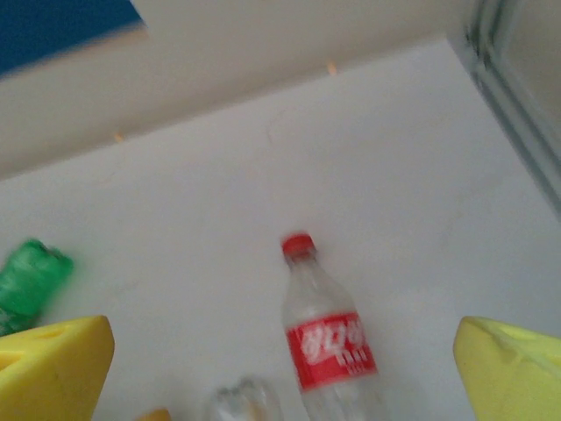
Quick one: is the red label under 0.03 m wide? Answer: Nope.
